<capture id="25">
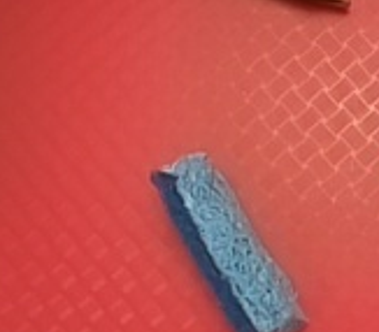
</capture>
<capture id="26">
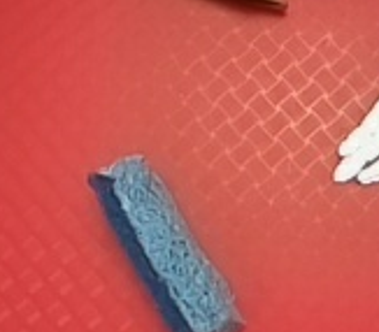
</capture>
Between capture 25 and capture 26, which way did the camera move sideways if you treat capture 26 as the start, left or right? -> left
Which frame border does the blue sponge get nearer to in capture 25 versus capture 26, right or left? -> right
